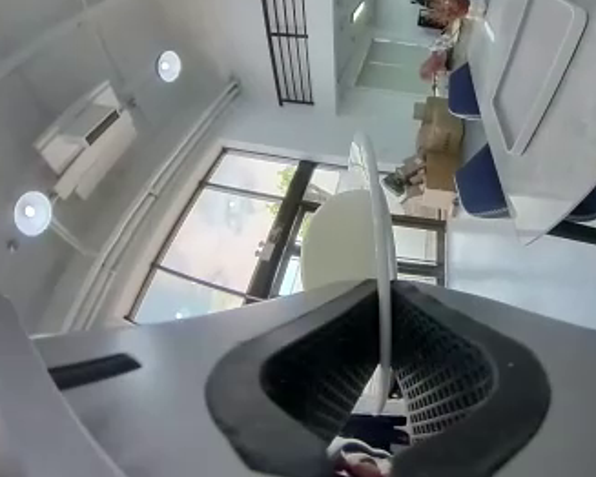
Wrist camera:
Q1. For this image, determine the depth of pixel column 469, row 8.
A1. 0.70 m

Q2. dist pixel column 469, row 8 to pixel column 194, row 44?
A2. 5.93 m

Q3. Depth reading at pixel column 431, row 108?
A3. 3.46 m

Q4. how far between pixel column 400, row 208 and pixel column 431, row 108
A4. 1.70 m

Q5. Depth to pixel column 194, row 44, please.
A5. 4.91 m

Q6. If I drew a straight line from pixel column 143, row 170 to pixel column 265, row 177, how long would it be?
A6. 2.24 m

